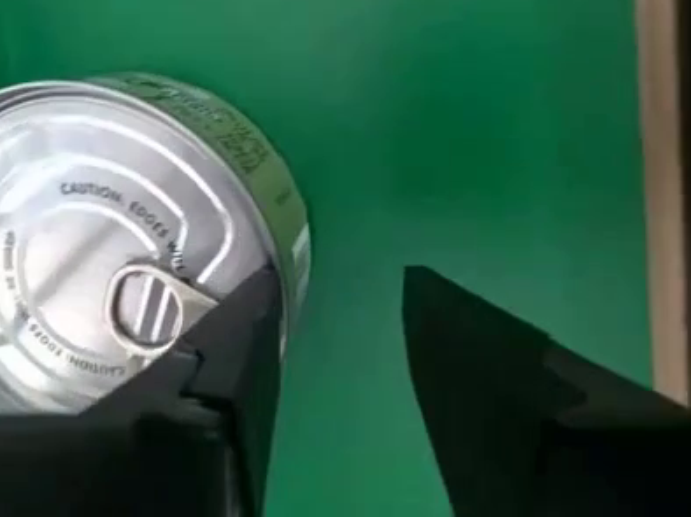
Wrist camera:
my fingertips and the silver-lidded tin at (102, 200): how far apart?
~0.048m
